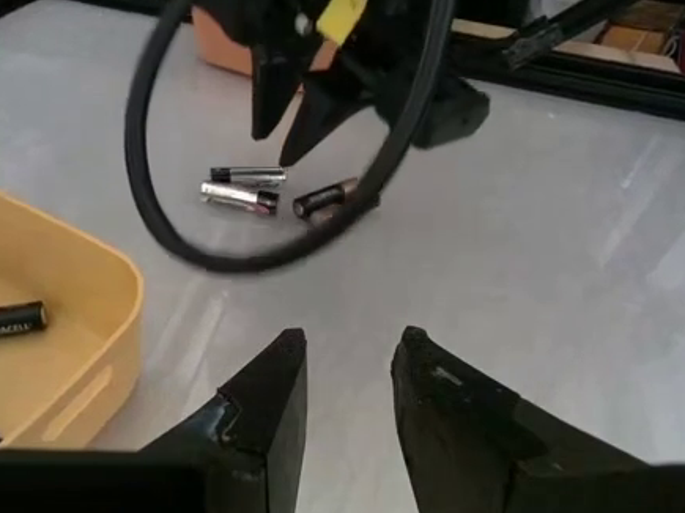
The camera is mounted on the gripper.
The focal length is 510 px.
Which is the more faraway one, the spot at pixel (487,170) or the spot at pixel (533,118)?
the spot at pixel (533,118)
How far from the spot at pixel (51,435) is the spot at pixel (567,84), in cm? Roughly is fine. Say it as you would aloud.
fifty-two centimetres
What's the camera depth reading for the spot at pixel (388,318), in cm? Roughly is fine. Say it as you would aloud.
twenty-seven centimetres
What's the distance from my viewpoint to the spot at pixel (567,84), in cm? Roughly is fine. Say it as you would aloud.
fifty-one centimetres
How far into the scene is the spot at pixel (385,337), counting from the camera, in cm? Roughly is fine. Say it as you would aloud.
twenty-six centimetres
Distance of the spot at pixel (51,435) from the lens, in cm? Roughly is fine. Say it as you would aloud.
fifteen centimetres
